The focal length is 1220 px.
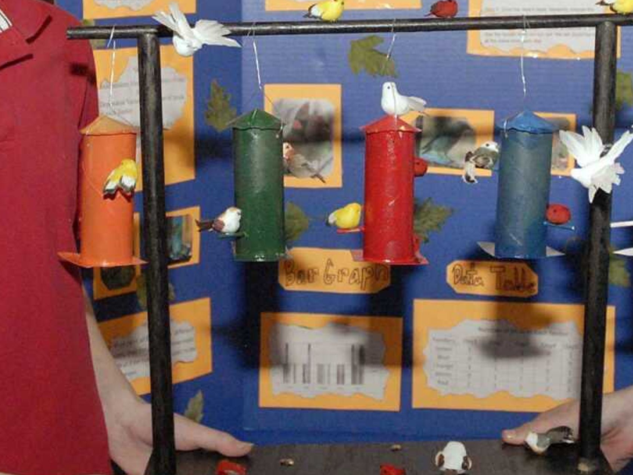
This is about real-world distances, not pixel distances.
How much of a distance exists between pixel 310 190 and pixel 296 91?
17 centimetres

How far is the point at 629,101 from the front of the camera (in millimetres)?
1923

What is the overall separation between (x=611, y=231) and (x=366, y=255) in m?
0.89

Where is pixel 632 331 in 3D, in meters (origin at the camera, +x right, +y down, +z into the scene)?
(0.53, 0.16, 2.05)

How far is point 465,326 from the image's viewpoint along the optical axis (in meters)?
2.08

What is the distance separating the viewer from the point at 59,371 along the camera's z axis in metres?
1.29

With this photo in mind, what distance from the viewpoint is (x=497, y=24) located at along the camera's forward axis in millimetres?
1234

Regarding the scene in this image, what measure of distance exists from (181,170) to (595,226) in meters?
0.86

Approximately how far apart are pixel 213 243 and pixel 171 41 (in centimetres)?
37

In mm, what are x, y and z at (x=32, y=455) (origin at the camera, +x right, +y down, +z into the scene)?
(-286, 219, 1261)

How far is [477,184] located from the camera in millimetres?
1991

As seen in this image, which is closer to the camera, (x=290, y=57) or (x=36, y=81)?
(x=36, y=81)

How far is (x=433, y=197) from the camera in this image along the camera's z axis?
6.64 feet

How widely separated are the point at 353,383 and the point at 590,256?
0.90m

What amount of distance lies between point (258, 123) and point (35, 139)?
0.75 ft

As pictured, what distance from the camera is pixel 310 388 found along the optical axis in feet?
7.00

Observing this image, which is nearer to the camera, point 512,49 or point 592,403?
point 592,403

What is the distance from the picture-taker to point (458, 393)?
2114 millimetres

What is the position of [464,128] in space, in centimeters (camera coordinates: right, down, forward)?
(24, -18, 199)

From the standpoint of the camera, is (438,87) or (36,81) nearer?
(36,81)

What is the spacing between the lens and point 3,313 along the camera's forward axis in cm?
123
